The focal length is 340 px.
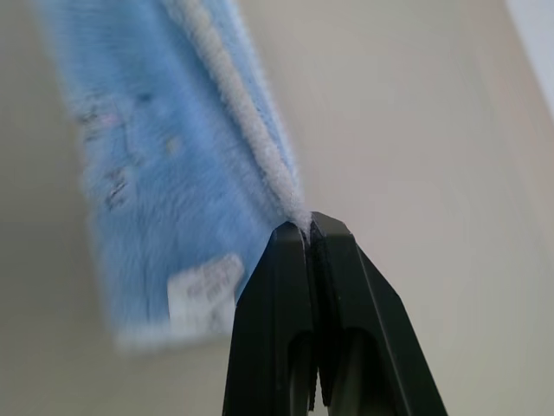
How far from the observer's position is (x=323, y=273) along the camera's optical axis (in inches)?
2.77

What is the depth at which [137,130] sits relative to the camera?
0.392 feet

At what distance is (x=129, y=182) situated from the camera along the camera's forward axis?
11.5 cm

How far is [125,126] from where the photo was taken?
119mm

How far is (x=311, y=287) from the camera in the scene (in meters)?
0.073

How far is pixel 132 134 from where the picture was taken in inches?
4.69

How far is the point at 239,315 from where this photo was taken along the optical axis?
0.205ft

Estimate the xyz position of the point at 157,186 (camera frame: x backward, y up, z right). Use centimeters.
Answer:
(-11.6, 0.7, -3.9)

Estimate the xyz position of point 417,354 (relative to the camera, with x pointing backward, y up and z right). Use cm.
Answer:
(-5.8, -2.5, 2.5)

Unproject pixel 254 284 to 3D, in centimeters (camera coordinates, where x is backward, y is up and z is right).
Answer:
(-6.7, -1.5, -0.3)

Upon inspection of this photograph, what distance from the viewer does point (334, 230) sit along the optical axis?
8.0 centimetres

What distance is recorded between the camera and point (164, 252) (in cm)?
11.0
